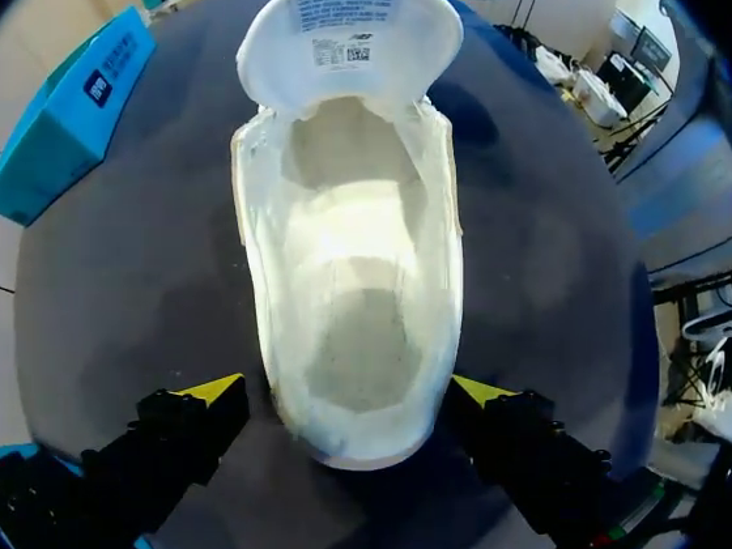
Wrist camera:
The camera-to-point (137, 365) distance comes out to 17.1 centimetres.
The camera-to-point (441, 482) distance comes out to 15.9 centimetres.
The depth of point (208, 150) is 21.9 centimetres.
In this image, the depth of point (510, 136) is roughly 22.9 centimetres.
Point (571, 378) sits 17.6 centimetres from the camera.
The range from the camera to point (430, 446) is 16.6 centimetres.
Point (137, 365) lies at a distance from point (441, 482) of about 26.8 centimetres.
